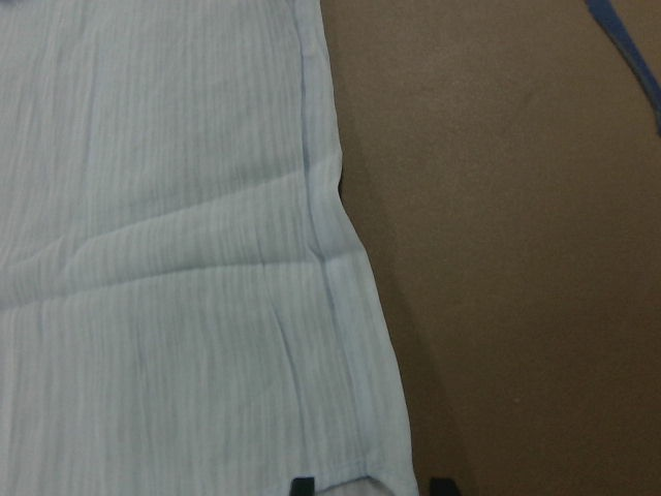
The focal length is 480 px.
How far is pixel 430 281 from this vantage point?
0.183 metres

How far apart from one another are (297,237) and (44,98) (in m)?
0.179

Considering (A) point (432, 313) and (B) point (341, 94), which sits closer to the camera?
(A) point (432, 313)

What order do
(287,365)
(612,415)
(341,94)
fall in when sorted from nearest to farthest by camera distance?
(612,415) → (287,365) → (341,94)

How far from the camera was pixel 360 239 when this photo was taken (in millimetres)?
195

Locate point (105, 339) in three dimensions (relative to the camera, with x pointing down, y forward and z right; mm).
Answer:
(39, 201, -95)

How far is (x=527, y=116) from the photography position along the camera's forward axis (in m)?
0.200

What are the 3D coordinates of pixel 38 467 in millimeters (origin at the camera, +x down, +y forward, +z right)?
(87, 187, -116)

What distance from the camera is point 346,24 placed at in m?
0.241

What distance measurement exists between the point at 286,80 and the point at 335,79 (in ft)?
0.080

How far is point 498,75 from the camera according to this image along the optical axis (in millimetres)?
211

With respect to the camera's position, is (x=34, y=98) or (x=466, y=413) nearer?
(x=466, y=413)

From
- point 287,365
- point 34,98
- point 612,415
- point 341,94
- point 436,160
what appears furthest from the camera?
point 34,98

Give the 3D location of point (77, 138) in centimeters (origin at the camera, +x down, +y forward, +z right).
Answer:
(-5.6, 24.9, -13.2)

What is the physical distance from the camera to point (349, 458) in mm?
165

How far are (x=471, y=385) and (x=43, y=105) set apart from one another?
0.262 meters

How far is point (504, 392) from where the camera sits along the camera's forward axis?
0.534ft

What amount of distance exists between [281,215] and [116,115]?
11.6 cm

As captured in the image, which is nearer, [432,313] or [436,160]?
[432,313]

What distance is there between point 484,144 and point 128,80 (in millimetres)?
189

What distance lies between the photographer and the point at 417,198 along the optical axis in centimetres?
19.7

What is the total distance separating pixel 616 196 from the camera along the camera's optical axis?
18.0 cm

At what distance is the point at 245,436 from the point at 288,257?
0.070m
